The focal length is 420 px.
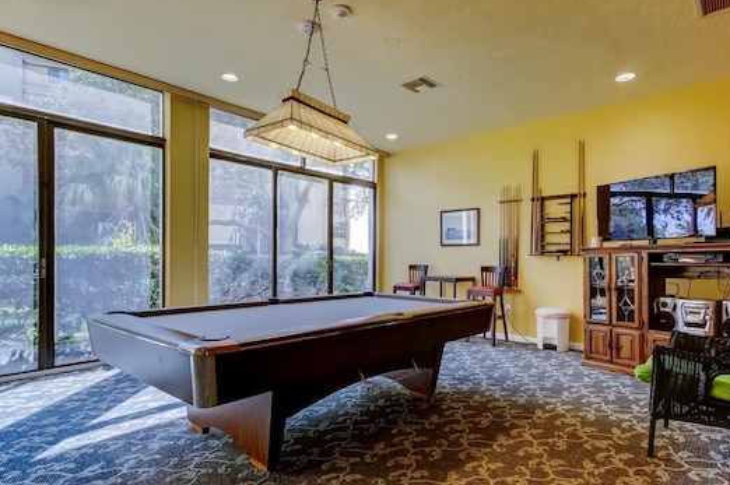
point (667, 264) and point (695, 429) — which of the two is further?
point (667, 264)

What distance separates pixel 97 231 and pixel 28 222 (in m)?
0.57

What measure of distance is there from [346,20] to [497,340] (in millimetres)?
4377

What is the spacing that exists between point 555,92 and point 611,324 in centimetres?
256

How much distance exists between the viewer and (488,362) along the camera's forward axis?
4.50 metres

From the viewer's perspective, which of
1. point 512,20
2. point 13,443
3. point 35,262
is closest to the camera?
point 13,443

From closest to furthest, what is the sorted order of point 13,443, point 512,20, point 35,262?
point 13,443 → point 512,20 → point 35,262

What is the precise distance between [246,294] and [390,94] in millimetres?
3087

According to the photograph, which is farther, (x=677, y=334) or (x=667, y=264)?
(x=667, y=264)

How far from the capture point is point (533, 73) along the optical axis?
420cm

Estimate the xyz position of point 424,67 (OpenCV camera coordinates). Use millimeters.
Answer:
(574, -1699, 4108)

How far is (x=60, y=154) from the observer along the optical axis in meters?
4.06

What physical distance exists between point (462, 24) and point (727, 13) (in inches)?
75.4

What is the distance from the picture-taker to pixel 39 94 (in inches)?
154

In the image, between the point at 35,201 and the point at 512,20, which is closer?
the point at 512,20

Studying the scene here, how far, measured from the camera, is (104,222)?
434 cm

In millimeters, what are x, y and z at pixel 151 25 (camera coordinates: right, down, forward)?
(-1722, -1748, 3373)

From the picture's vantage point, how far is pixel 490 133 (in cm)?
611

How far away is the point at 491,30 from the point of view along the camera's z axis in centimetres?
340

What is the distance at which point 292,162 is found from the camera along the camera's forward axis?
20.0 ft

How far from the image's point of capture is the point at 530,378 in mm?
3949

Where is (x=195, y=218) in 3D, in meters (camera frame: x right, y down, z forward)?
(-1.99, -0.28, 4.88)

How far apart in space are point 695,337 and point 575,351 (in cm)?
246
